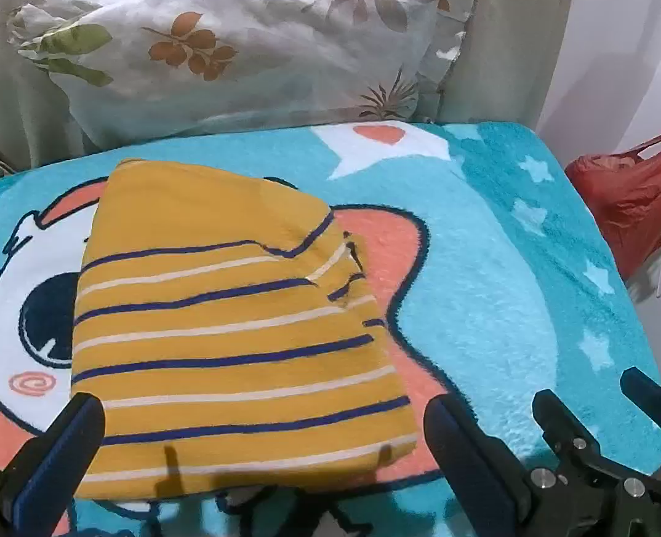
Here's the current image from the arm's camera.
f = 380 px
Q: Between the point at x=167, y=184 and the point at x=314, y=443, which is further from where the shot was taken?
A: point at x=167, y=184
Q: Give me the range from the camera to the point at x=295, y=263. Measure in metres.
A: 0.249
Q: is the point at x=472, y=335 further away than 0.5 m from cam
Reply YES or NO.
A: NO
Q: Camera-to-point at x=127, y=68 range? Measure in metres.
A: 0.296
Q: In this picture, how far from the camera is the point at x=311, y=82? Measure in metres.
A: 0.374
